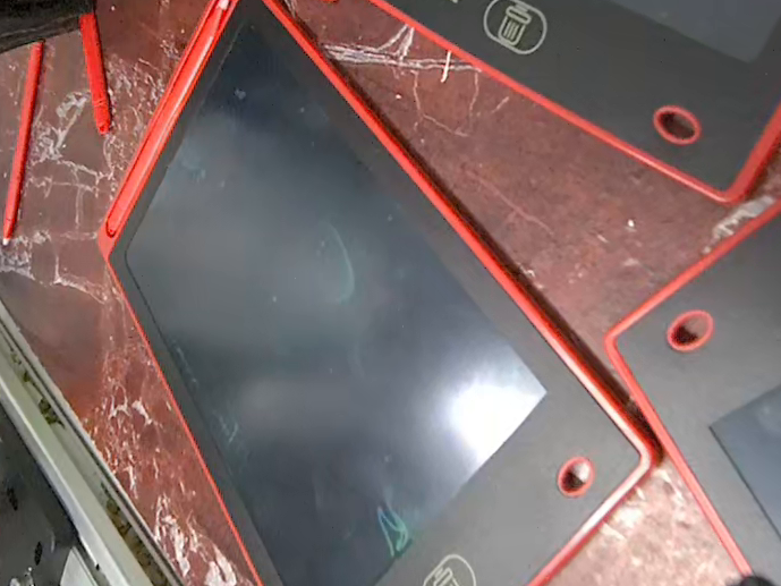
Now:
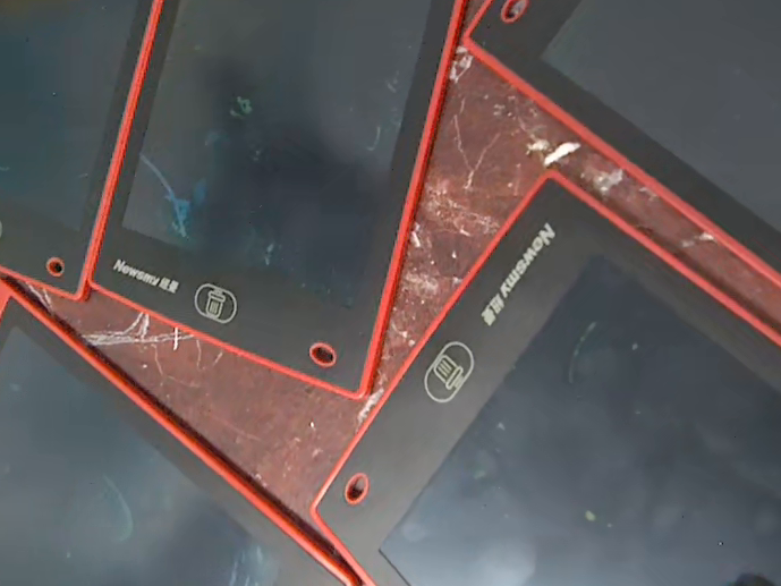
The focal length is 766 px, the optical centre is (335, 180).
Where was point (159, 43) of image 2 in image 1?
out of view
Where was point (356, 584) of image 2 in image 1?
[656, 457]
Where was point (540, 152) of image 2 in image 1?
out of view
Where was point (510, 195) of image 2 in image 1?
out of view
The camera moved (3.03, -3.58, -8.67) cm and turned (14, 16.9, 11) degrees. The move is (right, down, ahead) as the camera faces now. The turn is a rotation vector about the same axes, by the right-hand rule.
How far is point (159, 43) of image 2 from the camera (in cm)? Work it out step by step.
In image 1: out of view, so can't triangulate
Depth ≈ 34.5 cm
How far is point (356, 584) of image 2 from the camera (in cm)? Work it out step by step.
In image 1: (656, 457)
Lens distortion: small, but non-square pixels can throw off triangulation
Depth ≈ 26.7 cm
